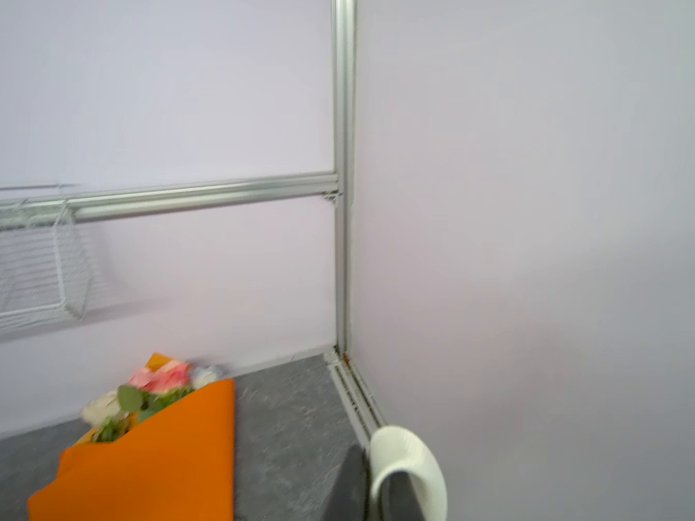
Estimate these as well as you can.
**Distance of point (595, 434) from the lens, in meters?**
0.298 m

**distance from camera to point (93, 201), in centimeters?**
58.1 cm

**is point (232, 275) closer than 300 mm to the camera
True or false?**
false

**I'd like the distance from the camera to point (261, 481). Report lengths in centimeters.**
59.3 cm

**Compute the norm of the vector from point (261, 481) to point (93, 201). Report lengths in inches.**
19.8 in

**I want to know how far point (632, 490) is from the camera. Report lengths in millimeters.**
274 mm

